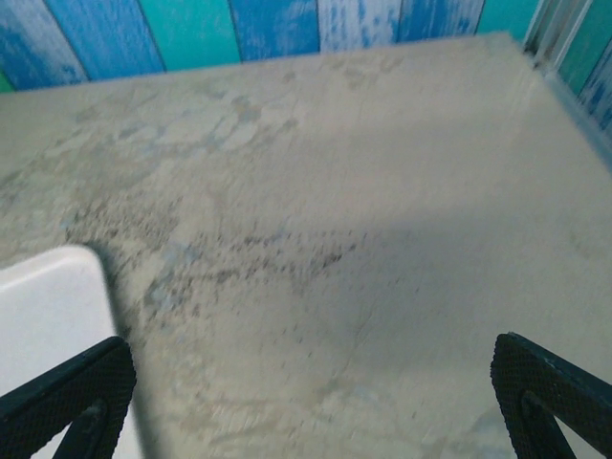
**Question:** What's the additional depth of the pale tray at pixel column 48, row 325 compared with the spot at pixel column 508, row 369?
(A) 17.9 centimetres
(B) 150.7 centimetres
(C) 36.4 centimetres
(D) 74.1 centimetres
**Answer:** A

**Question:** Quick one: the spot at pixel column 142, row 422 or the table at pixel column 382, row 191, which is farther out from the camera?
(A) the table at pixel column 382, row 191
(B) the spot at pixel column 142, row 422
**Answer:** A

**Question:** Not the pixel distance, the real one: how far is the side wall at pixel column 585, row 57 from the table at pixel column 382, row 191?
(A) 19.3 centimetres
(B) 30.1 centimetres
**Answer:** B

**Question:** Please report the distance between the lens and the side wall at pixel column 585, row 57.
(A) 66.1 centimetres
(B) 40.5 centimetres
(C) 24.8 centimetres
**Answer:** B

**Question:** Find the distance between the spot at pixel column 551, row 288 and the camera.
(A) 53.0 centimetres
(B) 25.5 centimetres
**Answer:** B

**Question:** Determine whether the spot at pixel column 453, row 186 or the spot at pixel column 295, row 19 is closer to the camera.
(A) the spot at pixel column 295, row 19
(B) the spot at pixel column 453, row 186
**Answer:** B

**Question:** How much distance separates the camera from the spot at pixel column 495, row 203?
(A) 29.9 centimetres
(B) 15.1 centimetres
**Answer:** A

